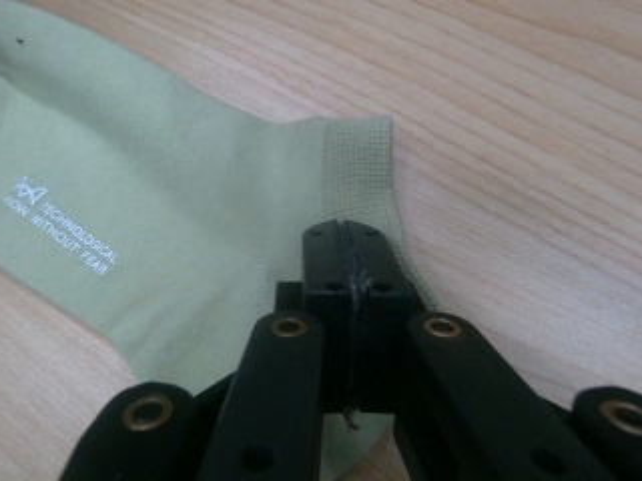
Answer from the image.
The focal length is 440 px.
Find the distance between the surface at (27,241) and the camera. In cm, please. Roughly 11.9 cm.
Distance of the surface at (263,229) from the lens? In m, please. Roughly 0.102 m.
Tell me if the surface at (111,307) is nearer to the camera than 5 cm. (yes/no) No.
